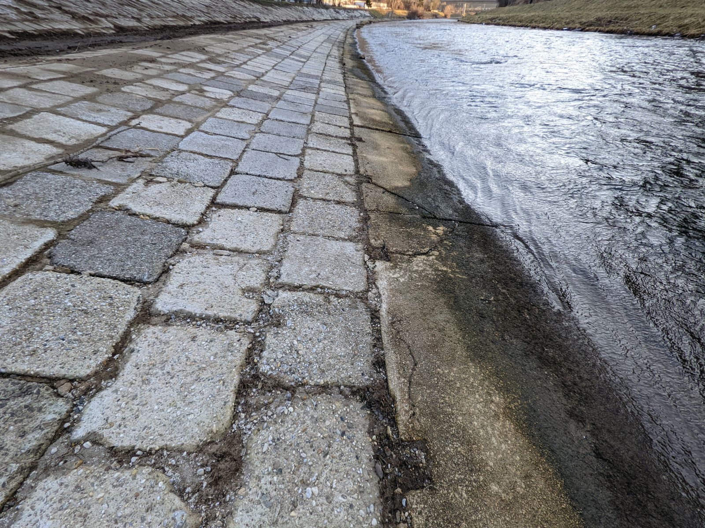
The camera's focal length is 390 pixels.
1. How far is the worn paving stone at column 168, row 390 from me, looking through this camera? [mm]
718 mm
